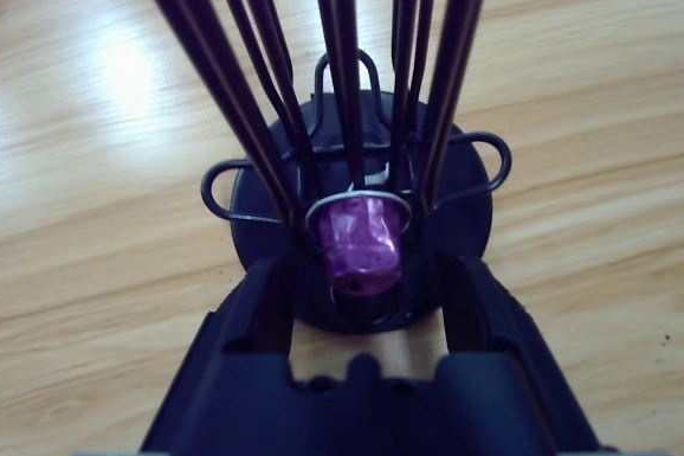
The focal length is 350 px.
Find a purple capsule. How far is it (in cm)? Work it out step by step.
Position in the image: (363, 248)
Endpoints: (350, 295), (360, 189)
Span in pixels = √((360 - 350)² + (295 - 189)²) = 106 px
True span ≈ 3.2 cm
Distance = focal length × true span / span in pixels = 350 × 3.2 / 106 = 10.6 cm
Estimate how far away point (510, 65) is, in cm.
17.3
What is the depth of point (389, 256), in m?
0.099
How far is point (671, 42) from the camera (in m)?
0.174
